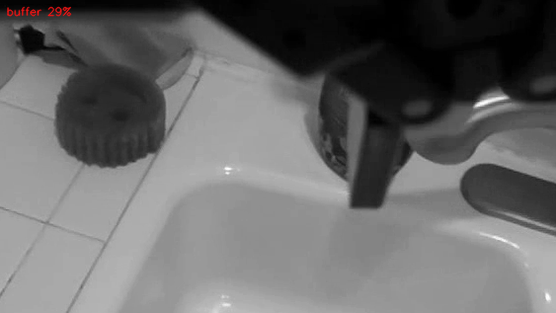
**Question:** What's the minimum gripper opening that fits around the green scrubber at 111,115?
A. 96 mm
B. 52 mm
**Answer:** A

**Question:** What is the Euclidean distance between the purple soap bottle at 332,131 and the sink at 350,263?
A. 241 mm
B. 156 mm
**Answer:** B

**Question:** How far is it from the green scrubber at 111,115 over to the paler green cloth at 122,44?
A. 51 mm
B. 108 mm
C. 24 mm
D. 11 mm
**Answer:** B

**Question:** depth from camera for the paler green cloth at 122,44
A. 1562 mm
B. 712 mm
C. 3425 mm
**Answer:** B

